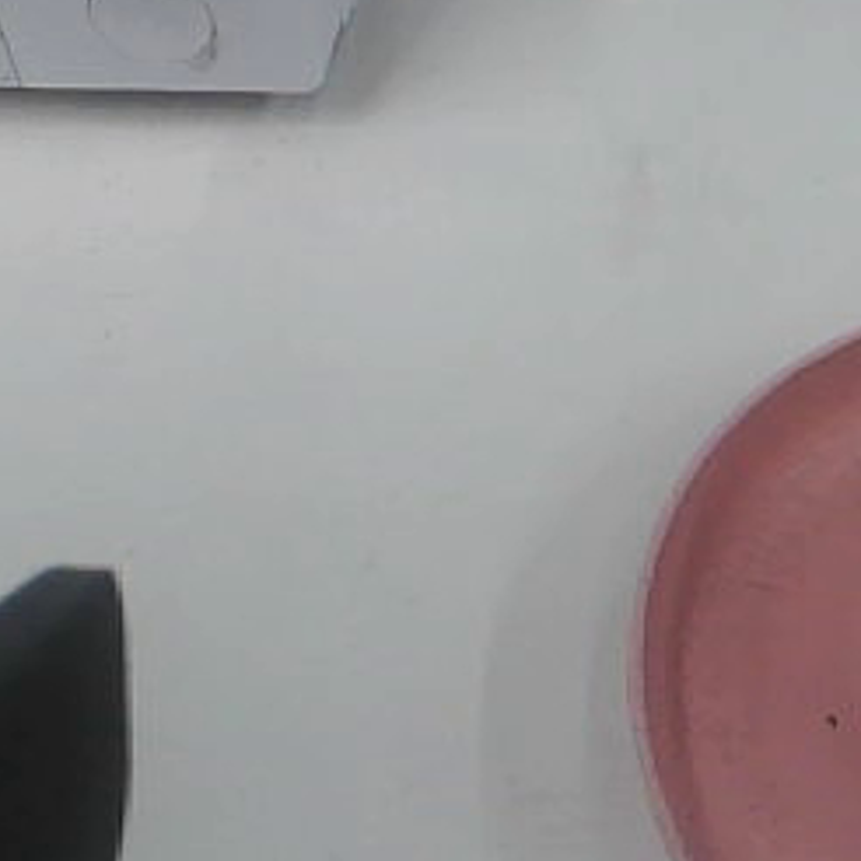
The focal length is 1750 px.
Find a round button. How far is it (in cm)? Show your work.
Location: (152, 12)
Edge pixels: (91, 10), (210, 20)
Apparent size = √((210 − 91)² + (20 − 10)²) = 119 px
Physical size ≈ 3.4 cm
Distance from the camera = focal length × physical size / apparent size = 1750 × 3.4 / 119 = 50.0 cm
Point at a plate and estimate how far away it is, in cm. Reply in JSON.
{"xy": [859, 834], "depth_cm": 37.3}
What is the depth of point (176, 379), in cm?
46.8
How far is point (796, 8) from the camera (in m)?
0.561
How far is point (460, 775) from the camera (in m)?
0.388
